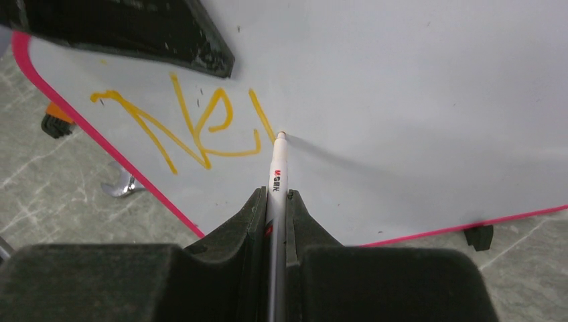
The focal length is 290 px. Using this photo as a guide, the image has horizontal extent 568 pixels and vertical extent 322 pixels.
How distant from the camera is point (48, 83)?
0.150 meters

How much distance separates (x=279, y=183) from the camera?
0.137m

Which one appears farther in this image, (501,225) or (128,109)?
(501,225)

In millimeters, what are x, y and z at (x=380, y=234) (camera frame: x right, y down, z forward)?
(90, 73, 284)

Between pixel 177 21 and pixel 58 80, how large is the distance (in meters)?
0.079

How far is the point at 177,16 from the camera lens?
12.2cm

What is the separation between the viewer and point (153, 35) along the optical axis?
12.6 cm

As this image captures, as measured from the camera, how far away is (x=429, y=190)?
23.8 centimetres

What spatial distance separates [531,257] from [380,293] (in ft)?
1.196

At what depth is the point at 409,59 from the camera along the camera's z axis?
0.501 ft

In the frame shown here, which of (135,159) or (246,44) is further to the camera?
(135,159)

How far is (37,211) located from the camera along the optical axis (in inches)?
15.72

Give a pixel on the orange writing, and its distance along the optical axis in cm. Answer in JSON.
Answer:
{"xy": [194, 131], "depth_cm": 17.9}

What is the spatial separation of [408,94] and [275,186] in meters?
0.097

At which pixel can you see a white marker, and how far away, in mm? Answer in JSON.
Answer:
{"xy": [278, 168], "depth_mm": 146}

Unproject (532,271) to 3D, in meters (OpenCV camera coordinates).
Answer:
(0.247, 0.113, 0.292)

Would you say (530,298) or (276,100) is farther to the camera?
(530,298)

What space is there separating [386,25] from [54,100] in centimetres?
17.9

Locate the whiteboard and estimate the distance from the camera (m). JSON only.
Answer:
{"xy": [402, 101], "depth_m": 0.172}

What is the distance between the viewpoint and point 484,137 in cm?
19.8
